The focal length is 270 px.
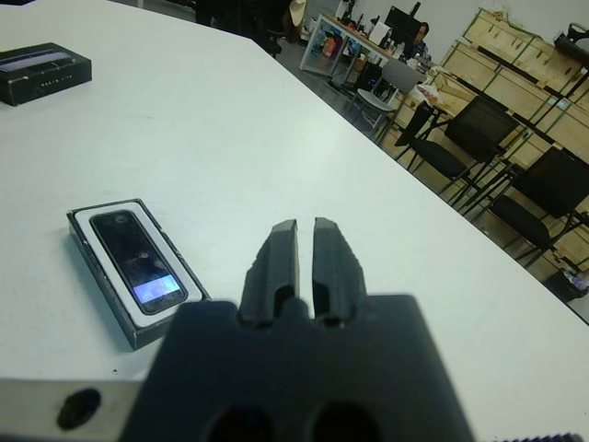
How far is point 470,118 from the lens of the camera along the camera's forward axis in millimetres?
2156

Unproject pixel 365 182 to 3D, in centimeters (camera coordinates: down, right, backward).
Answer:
(-8.9, 10.3, -45.5)

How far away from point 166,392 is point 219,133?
376mm

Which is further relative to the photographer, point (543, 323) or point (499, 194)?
point (499, 194)

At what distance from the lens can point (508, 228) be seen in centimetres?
208.2

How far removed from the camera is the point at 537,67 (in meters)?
2.01

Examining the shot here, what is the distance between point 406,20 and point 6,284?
12.926ft

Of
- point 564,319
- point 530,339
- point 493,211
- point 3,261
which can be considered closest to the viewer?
point 3,261

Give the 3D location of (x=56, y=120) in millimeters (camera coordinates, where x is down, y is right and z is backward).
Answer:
(-115, -244, -264)

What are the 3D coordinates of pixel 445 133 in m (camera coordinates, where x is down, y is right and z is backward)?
(-0.858, 1.179, -2.264)

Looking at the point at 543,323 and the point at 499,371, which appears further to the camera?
the point at 543,323

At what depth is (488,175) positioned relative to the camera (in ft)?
7.11

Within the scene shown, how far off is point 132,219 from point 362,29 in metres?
3.96

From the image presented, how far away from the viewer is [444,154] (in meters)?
2.09

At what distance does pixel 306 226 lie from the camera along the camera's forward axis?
31.0cm

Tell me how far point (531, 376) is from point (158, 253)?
1.287ft

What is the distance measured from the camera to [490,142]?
6.635 feet

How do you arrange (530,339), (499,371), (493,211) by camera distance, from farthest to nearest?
(493,211) → (530,339) → (499,371)

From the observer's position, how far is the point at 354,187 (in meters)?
0.43

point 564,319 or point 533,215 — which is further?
point 533,215

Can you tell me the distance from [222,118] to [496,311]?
18.17 inches

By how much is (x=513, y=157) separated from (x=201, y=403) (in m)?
2.71

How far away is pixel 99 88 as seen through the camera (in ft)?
1.08
